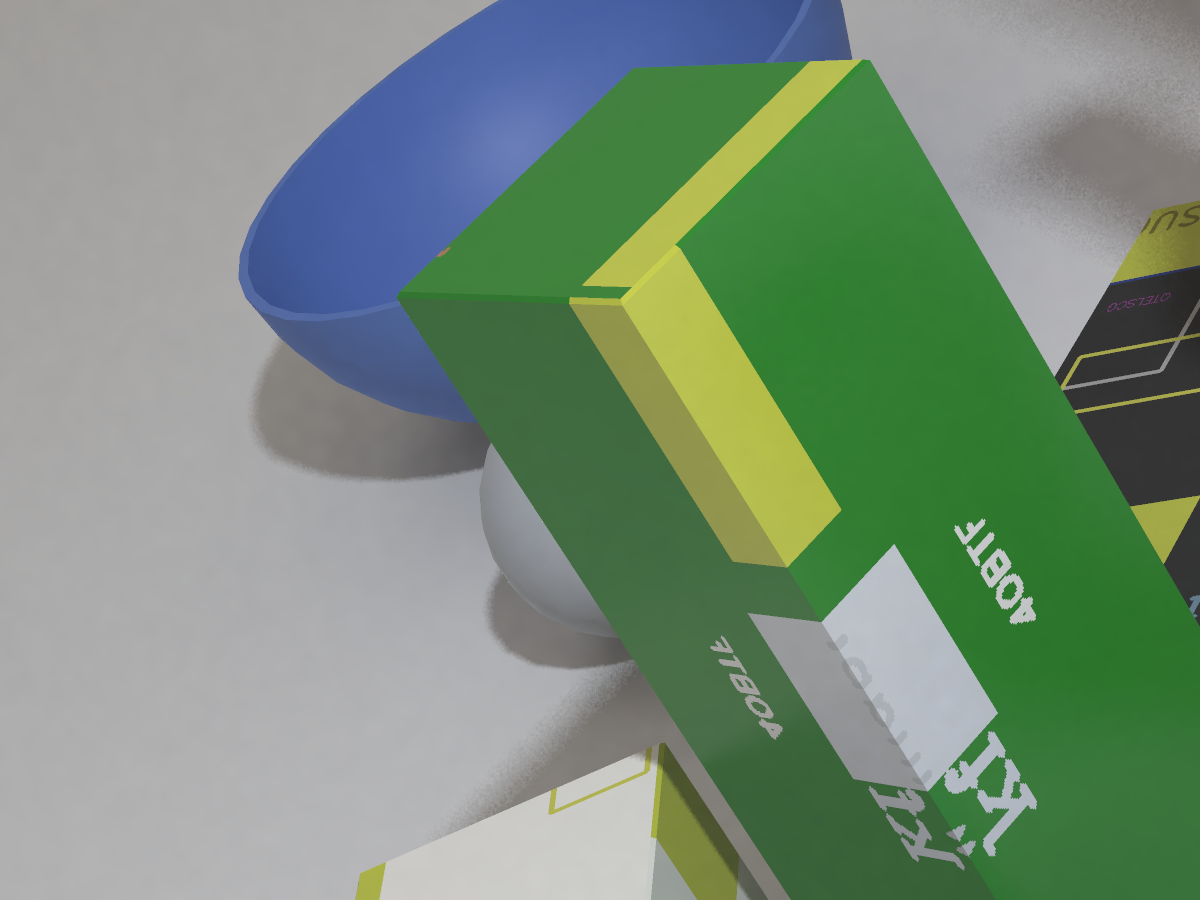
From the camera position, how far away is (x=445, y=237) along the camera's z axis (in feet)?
4.11

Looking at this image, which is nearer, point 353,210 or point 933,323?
point 933,323

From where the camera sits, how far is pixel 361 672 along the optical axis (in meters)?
1.13

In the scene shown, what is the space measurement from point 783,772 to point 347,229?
46.1 centimetres

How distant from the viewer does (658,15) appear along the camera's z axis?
1249 mm

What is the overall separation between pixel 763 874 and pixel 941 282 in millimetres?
215

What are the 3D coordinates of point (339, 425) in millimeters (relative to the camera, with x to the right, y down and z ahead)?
(-75, -7, 1262)

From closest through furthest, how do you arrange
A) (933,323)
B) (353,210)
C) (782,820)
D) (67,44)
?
(933,323) → (782,820) → (353,210) → (67,44)

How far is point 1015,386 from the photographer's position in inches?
30.82

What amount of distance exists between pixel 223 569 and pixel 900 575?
1.577ft

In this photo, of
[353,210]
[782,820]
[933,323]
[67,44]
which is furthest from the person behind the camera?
[67,44]

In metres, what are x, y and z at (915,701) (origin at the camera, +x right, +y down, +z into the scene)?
(0.055, 0.044, 0.772)

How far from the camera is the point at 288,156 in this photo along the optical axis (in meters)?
1.47

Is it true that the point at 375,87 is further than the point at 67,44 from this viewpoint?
No

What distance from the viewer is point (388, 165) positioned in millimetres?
1254

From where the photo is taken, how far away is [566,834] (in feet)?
2.78

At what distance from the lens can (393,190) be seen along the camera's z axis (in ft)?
4.11

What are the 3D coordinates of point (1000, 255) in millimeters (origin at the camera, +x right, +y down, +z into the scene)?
(103, -50, 1130)

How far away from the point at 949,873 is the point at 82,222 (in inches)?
30.83

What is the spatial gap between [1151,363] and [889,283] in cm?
25.3

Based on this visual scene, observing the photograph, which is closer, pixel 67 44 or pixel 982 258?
pixel 982 258

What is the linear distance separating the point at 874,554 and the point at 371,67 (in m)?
0.76

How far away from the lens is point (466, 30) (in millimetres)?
1258
